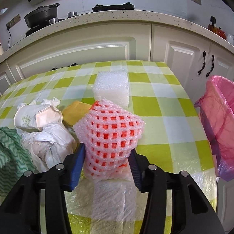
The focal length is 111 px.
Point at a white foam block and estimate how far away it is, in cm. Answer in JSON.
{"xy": [112, 88], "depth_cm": 18.0}
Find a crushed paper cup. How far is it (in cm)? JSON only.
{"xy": [33, 117], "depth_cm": 13.9}
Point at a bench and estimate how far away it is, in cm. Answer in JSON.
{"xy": [159, 111], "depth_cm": 19.9}
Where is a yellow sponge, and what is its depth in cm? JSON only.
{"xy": [74, 113], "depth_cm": 18.0}
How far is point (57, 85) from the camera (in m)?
0.310
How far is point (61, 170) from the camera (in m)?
0.071
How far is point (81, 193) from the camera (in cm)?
12.6
